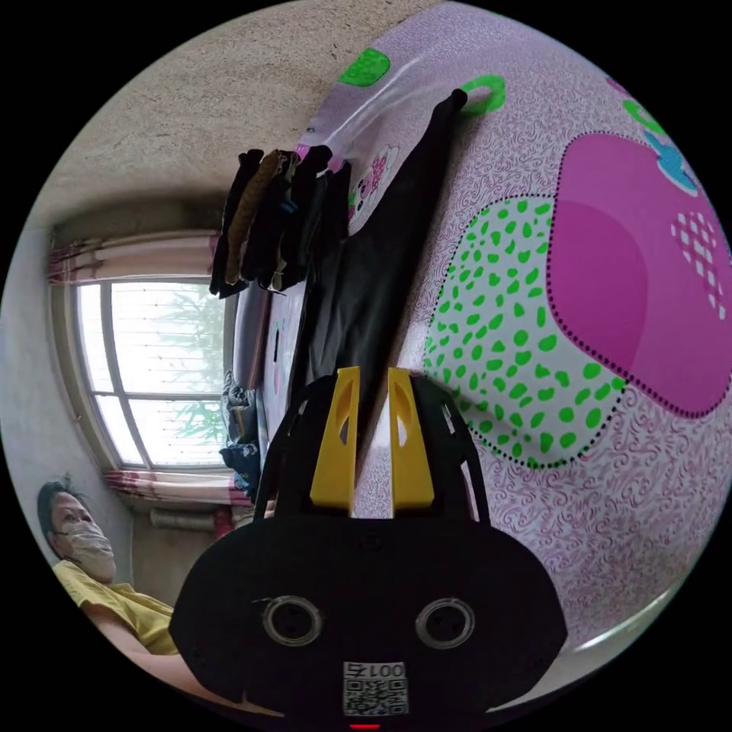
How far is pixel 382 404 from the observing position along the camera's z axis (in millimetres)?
178

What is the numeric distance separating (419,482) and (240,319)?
1506 mm

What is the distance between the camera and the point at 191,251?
108.4cm

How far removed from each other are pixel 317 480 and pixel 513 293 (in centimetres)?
11.6

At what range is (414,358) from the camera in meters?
0.149

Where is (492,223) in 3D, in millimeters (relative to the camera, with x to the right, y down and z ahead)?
(69, -84, 91)

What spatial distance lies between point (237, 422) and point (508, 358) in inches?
65.44

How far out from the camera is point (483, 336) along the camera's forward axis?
0.103 meters

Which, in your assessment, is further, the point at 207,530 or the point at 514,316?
the point at 207,530

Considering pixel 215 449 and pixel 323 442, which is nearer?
pixel 323 442

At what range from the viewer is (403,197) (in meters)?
0.142

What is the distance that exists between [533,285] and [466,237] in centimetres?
5.4

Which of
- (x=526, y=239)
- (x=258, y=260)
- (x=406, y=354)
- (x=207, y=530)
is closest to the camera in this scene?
(x=526, y=239)

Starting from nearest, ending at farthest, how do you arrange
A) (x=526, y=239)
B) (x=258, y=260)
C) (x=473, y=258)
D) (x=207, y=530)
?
(x=526, y=239) < (x=473, y=258) < (x=258, y=260) < (x=207, y=530)

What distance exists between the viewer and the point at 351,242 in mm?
223

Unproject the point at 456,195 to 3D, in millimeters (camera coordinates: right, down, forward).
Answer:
(59, -121, 109)

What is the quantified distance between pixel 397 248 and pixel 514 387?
13.0 centimetres

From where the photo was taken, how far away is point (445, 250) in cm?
12.3

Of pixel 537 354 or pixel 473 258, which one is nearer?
pixel 537 354

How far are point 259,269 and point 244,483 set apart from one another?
1543 millimetres

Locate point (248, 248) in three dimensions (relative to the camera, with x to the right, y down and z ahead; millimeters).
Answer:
(-245, -256, 355)

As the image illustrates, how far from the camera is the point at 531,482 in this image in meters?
0.074

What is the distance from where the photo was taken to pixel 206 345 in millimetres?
1985
